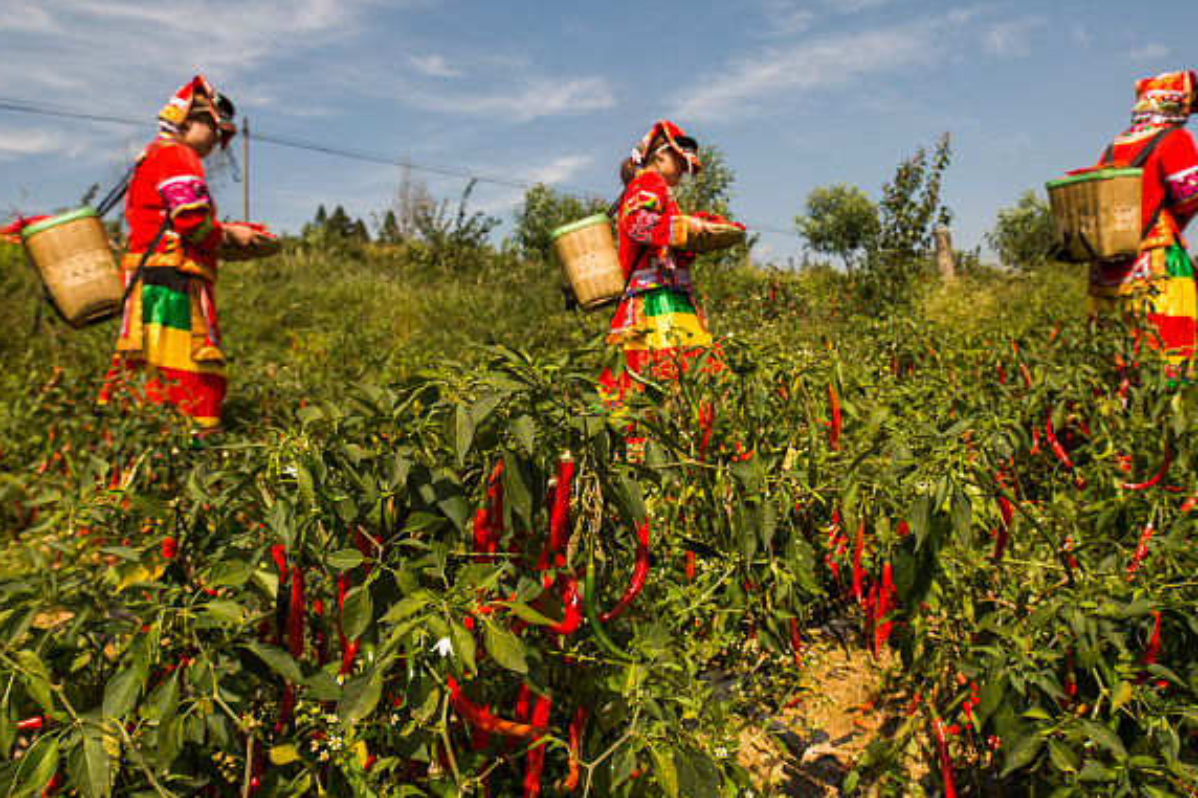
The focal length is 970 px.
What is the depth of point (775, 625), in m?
2.440
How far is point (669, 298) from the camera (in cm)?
367.6
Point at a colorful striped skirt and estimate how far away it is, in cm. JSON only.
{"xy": [174, 346], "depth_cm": 387.4}
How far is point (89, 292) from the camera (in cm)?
378.7
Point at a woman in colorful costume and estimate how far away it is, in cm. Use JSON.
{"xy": [176, 260], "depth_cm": 387.1}
